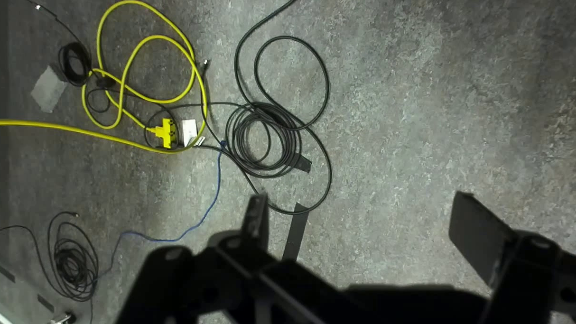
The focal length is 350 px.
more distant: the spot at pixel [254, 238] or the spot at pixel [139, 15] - The spot at pixel [139, 15]
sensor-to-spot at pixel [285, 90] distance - 105 cm
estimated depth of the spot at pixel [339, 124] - 100 cm
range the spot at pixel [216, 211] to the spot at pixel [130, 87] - 56 cm
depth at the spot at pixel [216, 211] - 126 cm
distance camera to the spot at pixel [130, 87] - 131 cm
